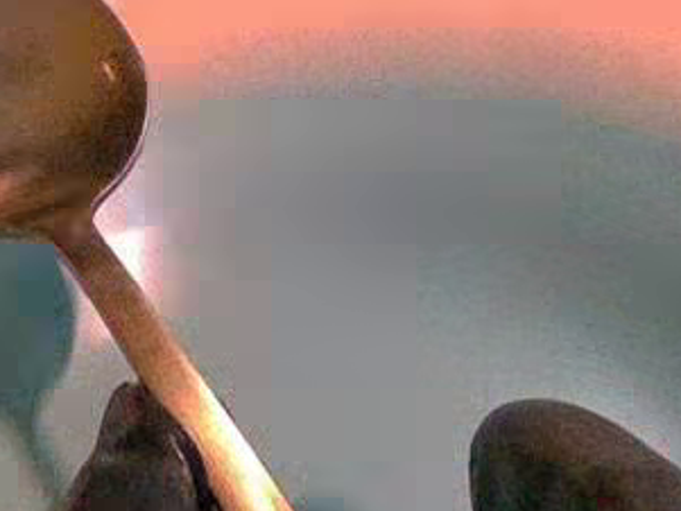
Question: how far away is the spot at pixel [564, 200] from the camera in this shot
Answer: ~0.172 m

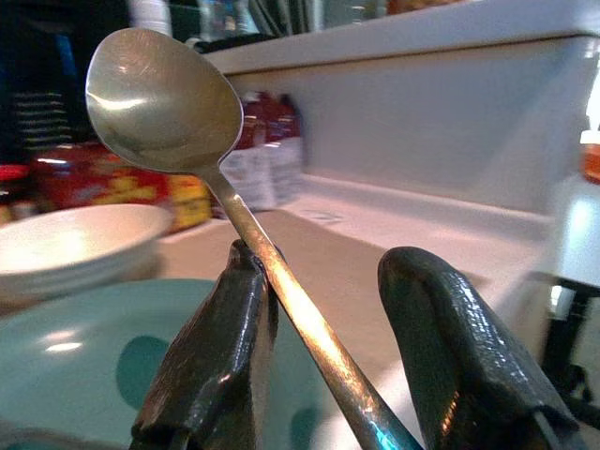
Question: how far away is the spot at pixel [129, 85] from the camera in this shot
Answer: ~0.144 m

